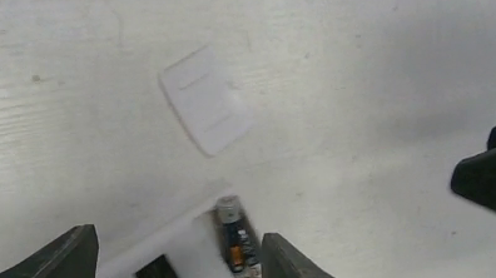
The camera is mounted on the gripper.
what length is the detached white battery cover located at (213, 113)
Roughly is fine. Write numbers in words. Five centimetres.
